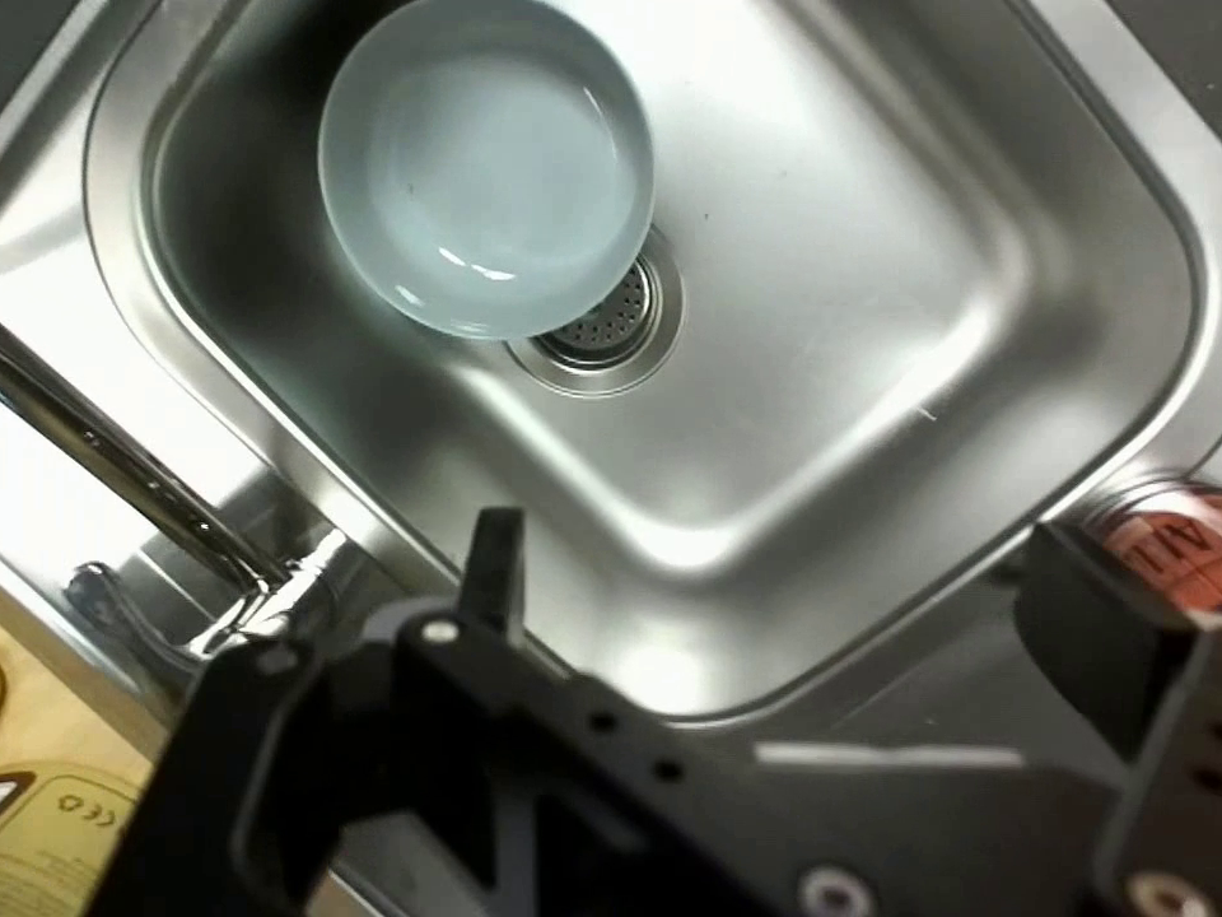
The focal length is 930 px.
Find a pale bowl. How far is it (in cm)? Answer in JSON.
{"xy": [489, 172], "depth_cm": 54.5}
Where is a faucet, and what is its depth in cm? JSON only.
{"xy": [26, 358], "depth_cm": 34.4}
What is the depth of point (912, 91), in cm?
49.3
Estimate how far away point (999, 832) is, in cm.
8.7
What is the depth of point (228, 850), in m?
0.08
